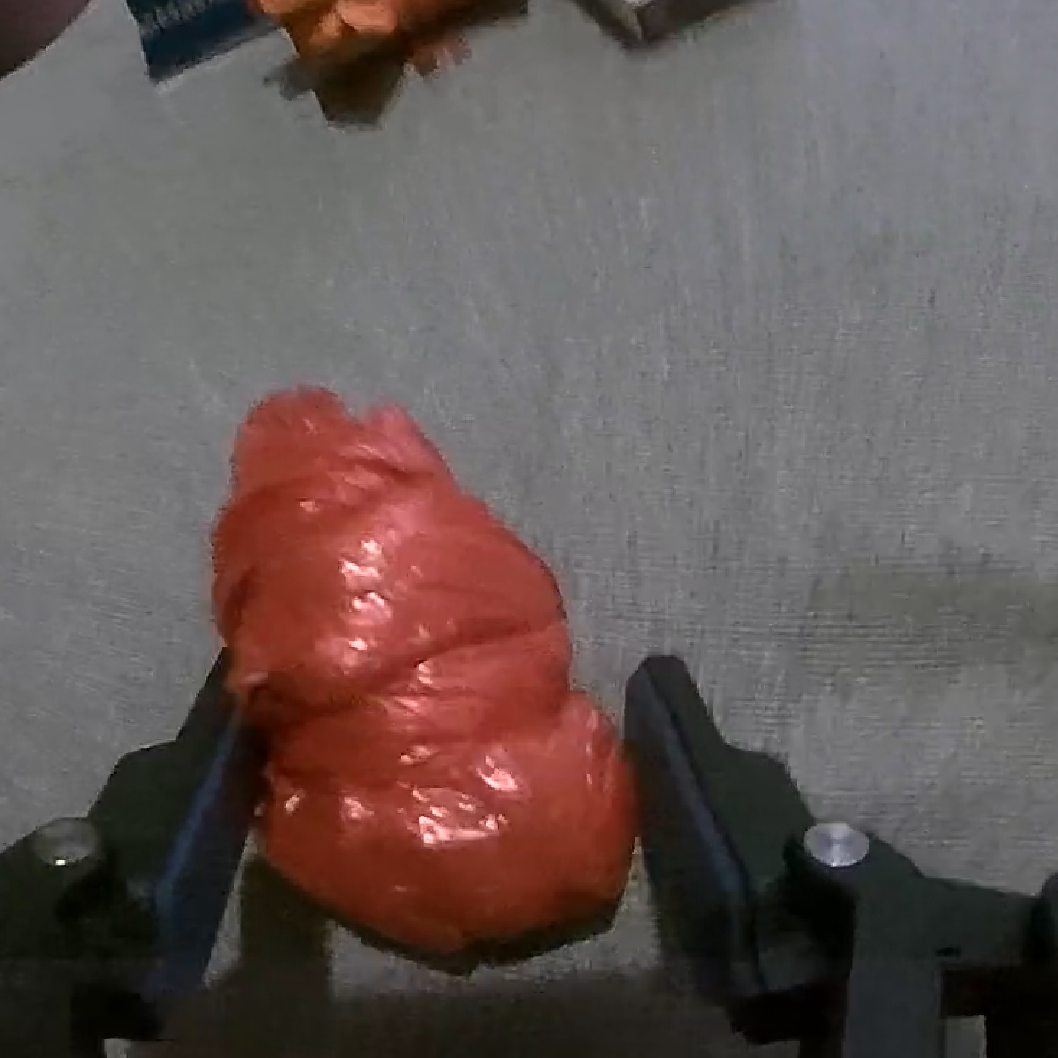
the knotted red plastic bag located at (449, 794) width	3.9 centimeters
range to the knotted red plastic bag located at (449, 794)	8.7 centimeters
